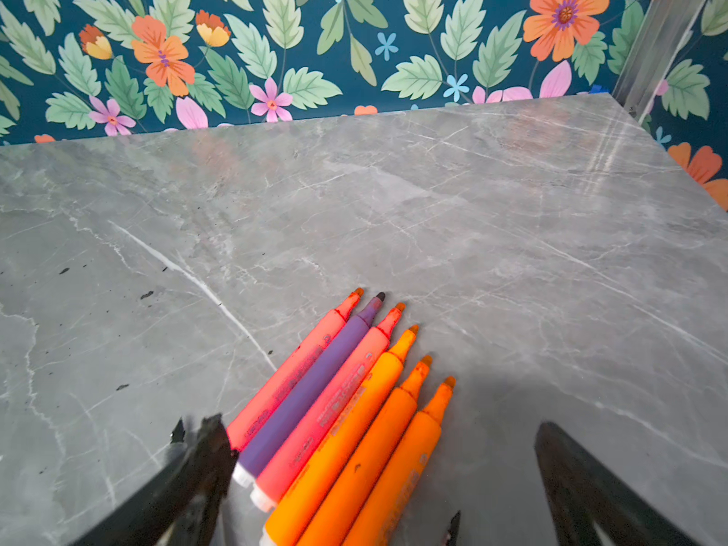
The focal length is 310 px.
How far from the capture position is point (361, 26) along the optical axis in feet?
1.118

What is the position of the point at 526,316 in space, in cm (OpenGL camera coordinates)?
(10.8, -2.7, -20.0)

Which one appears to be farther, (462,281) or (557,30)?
(557,30)

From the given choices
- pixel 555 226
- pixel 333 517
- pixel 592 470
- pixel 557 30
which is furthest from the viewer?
pixel 557 30

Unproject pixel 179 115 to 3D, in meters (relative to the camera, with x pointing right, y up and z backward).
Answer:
(-0.256, 0.204, -0.430)

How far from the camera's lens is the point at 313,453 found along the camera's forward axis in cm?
15.7

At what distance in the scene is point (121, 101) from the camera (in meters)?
0.422

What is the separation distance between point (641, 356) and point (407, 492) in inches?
6.09

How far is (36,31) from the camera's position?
14.70 inches

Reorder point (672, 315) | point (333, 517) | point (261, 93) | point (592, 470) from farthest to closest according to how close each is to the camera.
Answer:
point (261, 93) → point (672, 315) → point (333, 517) → point (592, 470)

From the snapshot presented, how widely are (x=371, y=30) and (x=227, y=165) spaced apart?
0.222 meters

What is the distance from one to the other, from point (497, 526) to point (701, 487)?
0.316 ft

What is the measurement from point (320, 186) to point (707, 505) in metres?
0.326

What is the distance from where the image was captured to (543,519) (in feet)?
0.456

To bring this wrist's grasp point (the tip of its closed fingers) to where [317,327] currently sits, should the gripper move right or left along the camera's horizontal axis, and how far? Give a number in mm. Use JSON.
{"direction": "left", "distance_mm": 34}

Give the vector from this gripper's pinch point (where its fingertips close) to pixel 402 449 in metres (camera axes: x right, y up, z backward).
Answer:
(0.015, -0.032, -0.055)

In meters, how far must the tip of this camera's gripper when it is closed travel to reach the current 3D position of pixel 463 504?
0.086

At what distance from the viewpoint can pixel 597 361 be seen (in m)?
0.177

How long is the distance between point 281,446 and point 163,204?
289 mm

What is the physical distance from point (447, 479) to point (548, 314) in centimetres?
11.7

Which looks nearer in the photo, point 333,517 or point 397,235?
point 333,517

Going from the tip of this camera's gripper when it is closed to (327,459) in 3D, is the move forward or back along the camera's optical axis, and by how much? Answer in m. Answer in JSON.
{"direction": "forward", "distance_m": 0.056}

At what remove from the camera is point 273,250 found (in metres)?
0.270

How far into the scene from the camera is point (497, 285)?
21.8 cm

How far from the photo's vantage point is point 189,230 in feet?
0.988

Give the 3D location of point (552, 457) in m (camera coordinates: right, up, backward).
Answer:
(0.051, -0.047, -0.082)
